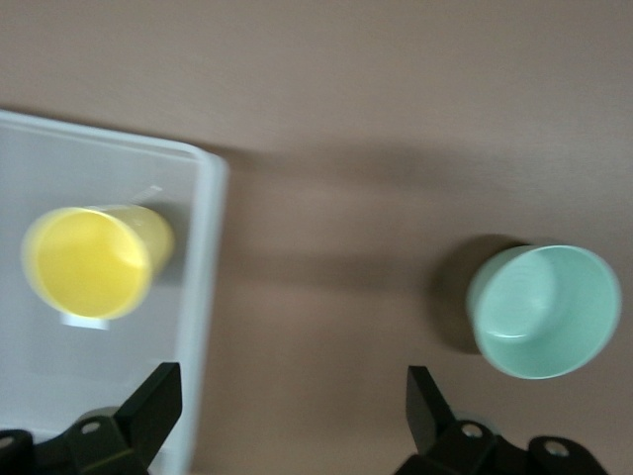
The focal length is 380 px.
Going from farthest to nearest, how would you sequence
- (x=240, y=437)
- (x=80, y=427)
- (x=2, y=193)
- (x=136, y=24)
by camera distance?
(x=240, y=437) > (x=2, y=193) > (x=136, y=24) > (x=80, y=427)

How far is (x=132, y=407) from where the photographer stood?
4.58 inches

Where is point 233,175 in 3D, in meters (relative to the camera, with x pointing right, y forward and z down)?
(-0.073, 0.325, -0.056)

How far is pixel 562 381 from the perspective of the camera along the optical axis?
1.266 ft

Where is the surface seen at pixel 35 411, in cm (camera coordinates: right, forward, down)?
(-27.6, 36.9, 16.5)

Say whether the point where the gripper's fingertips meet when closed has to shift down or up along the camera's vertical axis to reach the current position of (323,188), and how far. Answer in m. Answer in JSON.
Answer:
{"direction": "up", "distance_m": 0.108}

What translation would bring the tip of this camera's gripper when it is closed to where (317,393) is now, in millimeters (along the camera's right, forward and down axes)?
(9, 213, 87)

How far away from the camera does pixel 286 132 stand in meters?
0.319

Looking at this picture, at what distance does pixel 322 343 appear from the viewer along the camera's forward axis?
0.364 m

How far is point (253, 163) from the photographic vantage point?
1.062 ft

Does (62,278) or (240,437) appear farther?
(240,437)

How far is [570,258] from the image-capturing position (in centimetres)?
32.9

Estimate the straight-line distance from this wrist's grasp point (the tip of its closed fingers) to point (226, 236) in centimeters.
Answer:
19.9

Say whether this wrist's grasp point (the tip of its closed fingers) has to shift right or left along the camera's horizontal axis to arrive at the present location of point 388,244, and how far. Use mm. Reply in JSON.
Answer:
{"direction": "right", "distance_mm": 72}

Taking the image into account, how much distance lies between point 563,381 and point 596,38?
0.318 m

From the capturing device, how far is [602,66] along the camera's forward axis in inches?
12.44

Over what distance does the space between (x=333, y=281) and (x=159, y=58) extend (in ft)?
0.769

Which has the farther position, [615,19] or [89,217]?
[615,19]

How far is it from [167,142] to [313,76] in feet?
0.426

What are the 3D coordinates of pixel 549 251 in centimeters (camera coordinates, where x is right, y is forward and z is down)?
(20.4, 33.9, 0.9)

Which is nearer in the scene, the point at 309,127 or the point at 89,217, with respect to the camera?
the point at 89,217

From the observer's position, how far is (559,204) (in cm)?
34.2

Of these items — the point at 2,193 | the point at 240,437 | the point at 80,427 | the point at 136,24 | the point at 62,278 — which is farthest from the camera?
the point at 240,437

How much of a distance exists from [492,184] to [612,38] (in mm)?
147

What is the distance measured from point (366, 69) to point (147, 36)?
17.5 centimetres

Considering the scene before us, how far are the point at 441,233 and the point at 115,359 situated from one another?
326 millimetres

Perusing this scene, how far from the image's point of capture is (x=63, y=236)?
267 mm
